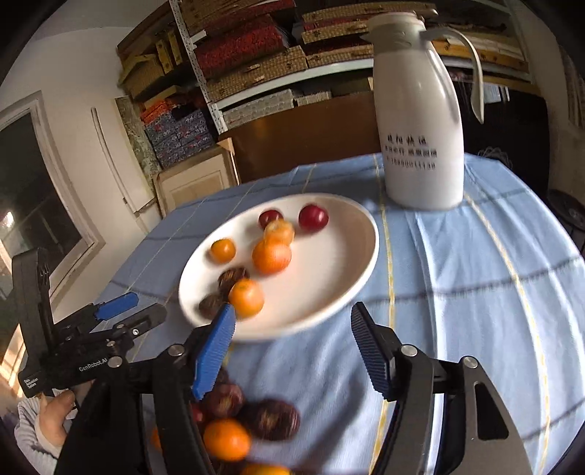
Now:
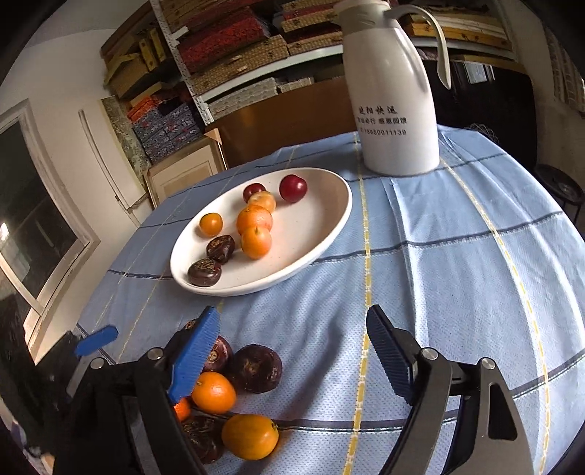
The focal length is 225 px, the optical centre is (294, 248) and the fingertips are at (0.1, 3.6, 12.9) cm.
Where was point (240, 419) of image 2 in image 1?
[259, 471]
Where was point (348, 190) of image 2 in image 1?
[374, 227]
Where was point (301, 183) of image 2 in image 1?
[322, 215]
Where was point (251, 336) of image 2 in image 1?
[266, 383]
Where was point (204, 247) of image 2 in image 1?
[216, 277]
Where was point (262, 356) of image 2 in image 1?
[280, 411]
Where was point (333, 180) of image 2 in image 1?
[357, 214]
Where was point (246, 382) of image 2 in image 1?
[262, 434]
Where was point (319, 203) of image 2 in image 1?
[340, 237]
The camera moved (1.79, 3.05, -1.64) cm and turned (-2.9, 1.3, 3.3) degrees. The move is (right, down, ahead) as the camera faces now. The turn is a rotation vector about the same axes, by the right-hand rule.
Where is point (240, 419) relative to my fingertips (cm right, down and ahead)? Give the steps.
Same point in image 1: (259, 471)
Lens distortion: too large to triangulate
Estimated depth ≈ 11.3 cm
Right of the camera ≈ -3.5 cm
Down from the camera ≈ 11.2 cm
From the fingertips = (right, down, depth) − fingertips = (-3.5, 11.2, 11.3) − (0.1, 3.6, 12.9) = (-3.6, 7.6, -1.6) cm
Between the fingers? no
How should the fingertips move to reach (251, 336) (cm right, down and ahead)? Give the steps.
Same point in image 1: (266, 383)
Lens distortion: too large to triangulate
Estimated depth ≈ 19.3 cm
Right of the camera ≈ -4.0 cm
Down from the camera ≈ 8.0 cm
From the fingertips = (right, down, depth) − fingertips = (-4.0, 8.0, 19.3) − (0.1, 3.6, 12.9) = (-4.1, 4.4, 6.4) cm
Between the fingers? no
